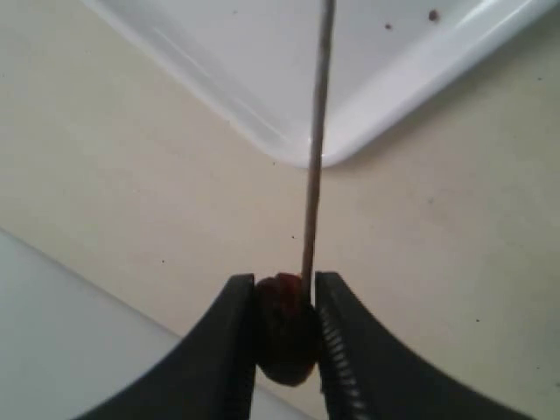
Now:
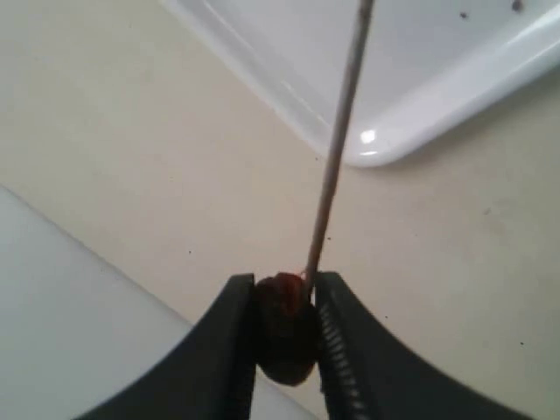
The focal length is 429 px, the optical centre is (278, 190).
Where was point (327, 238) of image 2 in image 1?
[292, 237]
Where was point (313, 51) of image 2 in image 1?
[259, 64]
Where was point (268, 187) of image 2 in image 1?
[231, 193]
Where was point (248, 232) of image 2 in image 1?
[217, 237]
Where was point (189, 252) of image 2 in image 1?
[162, 262]
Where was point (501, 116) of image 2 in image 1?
[432, 114]
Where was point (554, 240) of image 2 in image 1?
[492, 221]
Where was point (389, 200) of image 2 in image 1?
[344, 197]
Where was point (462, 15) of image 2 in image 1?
[387, 26]
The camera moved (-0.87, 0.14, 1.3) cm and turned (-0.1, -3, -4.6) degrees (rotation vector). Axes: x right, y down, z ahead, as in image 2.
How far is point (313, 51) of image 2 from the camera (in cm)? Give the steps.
Match in image 1: (259, 64)
Lens distortion: small
With the camera's turn undone = (259, 64) rotated by (0.1, 3, 4.6) degrees = (292, 63)
Shift in x = 292 − 313 = -21 px
Pixels from centre = 292 − 278 = 14 px
Depth = (focal length × move right − pixels from centre × move ahead) ÷ shift = (429 × (-0.87) − 14 × 1.3) ÷ (-21) = (-373.23 − 18.2) ÷ (-21) = -391.43 ÷ (-21) = 18.6 cm
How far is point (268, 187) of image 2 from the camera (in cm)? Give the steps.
Match in image 1: (231, 193)
Lens distortion: small
With the camera's turn undone = (231, 193) rotated by (0.1, 3, 4.6) degrees = (254, 189)
Shift in x = 254 − 268 = -14 px
Pixels from centre = 254 − 278 = -24 px
Depth = (focal length × move right − pixels from centre × move ahead) ÷ shift = (429 × (-0.87) − (-24) × 1.3) ÷ (-14) = (-373.23 − (-31.2)) ÷ (-14) = -342.03 ÷ (-14) = 24.4 cm
